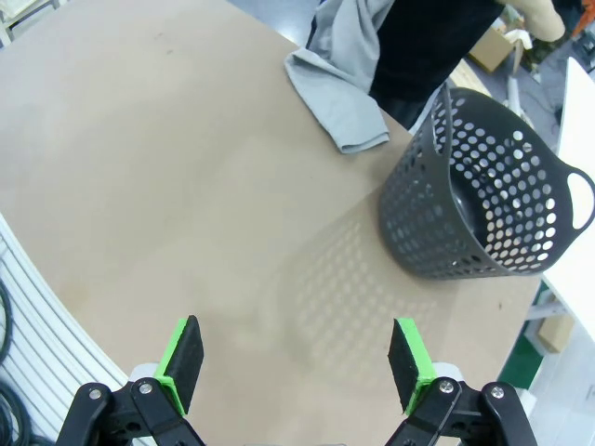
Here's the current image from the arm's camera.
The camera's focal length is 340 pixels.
Next: the point seen at x=337, y=98 or pixel x=342, y=296, which is closer to the camera? Answer in a sentence.
Between the point seen at x=337, y=98 and pixel x=342, y=296, the one more in the foreground is pixel x=342, y=296.
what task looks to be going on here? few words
Probably handling laundry
Report the depth value at pixel x=227, y=327. Answer in a sentence.
The estimated depth of pixel x=227, y=327 from the camera is 41.8 centimeters.
Could you tell me how far apart the point seen at x=337, y=98 and pixel x=142, y=212 really are? Answer in a sentence.
The direct distance between the point seen at x=337, y=98 and pixel x=142, y=212 works out to 37.3 centimeters.
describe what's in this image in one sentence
A two-fingered gripper with green-edged tips is over a tan tabletop, with a dark grey perforated basket on the right and a grey cloth hanging over the far edge.
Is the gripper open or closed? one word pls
Open
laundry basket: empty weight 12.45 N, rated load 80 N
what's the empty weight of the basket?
The basket's empty weight is 12.45 N.
